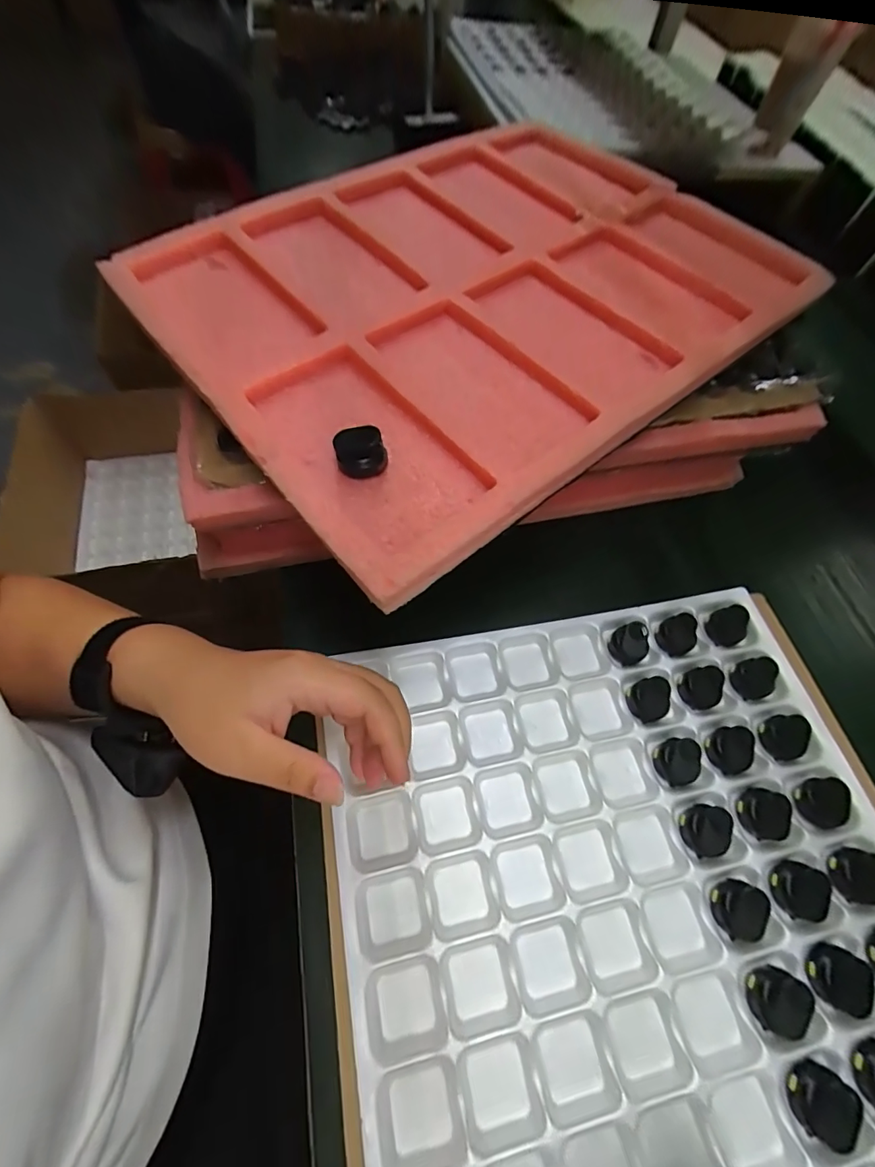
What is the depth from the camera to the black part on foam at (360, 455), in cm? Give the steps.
Edge pixels: (334, 452), (387, 452)
Real size across the line of sight ≈ 3.2 cm
Size in pixels = 387 - 334 = 53 px
Focal length ≈ 460 px
Depth = focal length * real size / size in pixels = 460 * 3.2 / 53 = 27.8 cm
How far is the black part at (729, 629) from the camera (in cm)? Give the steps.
Edge pixels: (703, 625), (749, 625)
Real size across the line of sight ≈ 3.7 cm
Size in pixels = 749 - 703 = 46 px
Depth = focal length * real size / size in pixels = 460 * 3.7 / 46 = 37.0 cm
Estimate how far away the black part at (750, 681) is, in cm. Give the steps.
Edge pixels: (728, 676), (778, 676)
Real size across the line of sight ≈ 3.8 cm
Size in pixels = 778 - 728 = 50 px
Depth = focal length * real size / size in pixels = 460 * 3.8 / 50 = 35.0 cm
